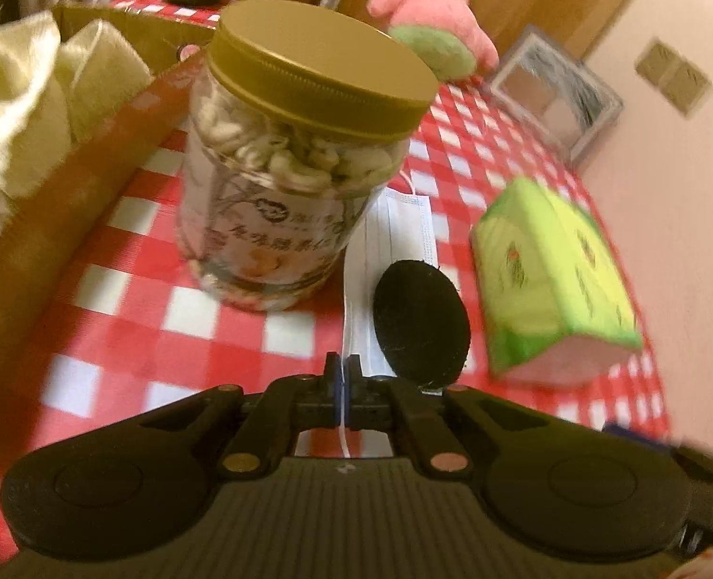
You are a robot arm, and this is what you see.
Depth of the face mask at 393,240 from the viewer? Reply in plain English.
Close to 25.0 cm.

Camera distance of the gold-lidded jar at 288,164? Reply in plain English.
Its depth is about 11.3 cm.

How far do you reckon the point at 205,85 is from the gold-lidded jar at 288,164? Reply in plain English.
Roughly 4.6 cm.

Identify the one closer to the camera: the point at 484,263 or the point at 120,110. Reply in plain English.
The point at 120,110 is closer.

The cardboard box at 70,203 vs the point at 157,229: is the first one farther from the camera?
No.

